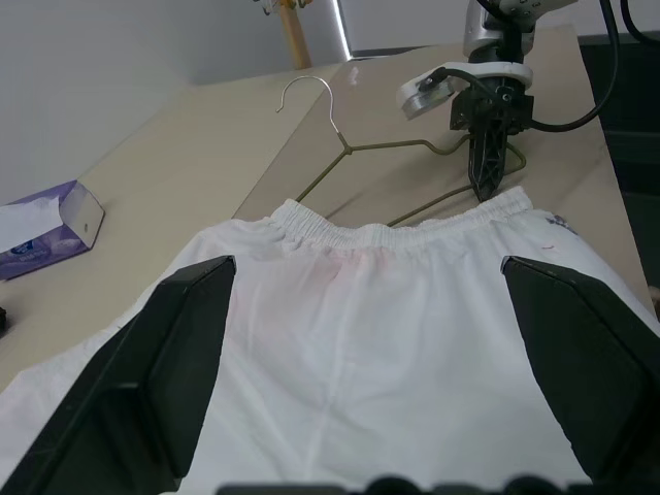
Question: How distant is point (457, 120) from point (371, 421) in mm?
Answer: 286 millimetres

Question: At what distance from the camera does point (473, 108) appear in mm?
Answer: I'd say 357 millimetres.

Question: Is point (457, 120) at less than 800 millimetres from the camera?
Answer: yes

Question: Point (565, 77) nearer to the lens than point (371, 421)?
Answer: no

